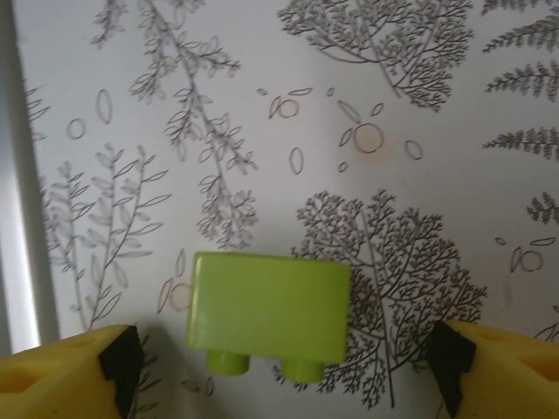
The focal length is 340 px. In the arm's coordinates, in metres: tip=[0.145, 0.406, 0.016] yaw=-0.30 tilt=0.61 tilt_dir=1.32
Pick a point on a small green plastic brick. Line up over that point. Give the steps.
Small green plastic brick: at (260, 305)
Going straight down, the gripper lands at: (286, 339)
Gap right in the picture ~ -0.004 m
Gap up in the picture ~ 0.012 m
Picture right, in the arm's axes = (cos(yaw), sin(yaw)) = (cos(-0.30), sin(-0.30)) = (0.955, -0.296)
Picture up, in the arm's axes = (-sin(yaw), cos(yaw)) = (0.296, 0.955)
Move = gap right * picture right + gap up * picture up = -0.004 * (0.955, -0.296) + 0.012 * (0.296, 0.955) = (0.000, 0.013) m
New position = tip + move = (0.145, 0.406) + (0.000, 0.013) = (0.145, 0.419) m
Distance to move = sqrt(0.000**2 + 0.013**2) = 0.013 m
Lined up to begin with (within 0.02 m)? 0.013 < 0.02, so yes
